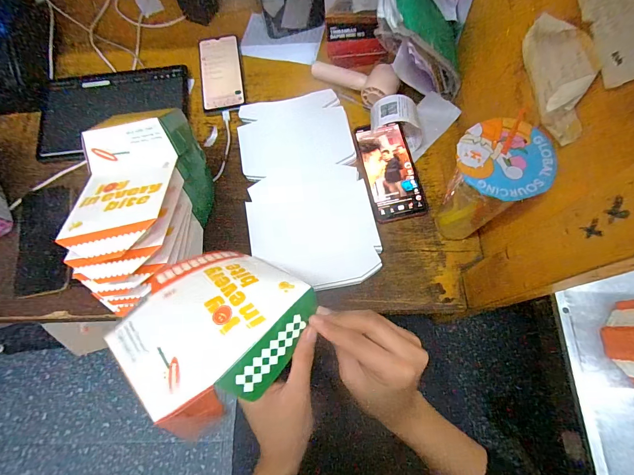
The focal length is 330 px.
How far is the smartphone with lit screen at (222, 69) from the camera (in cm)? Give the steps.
Edges: (217, 38), (225, 110)
Physical span ≈ 13.0 cm
Span in pixels = sqrt((225 - 217)^2 + (110 - 38)^2) = 72 px
Distance = focal length * physical span / span in pixels = 330 * 13.0 / 72 = 59.6 cm
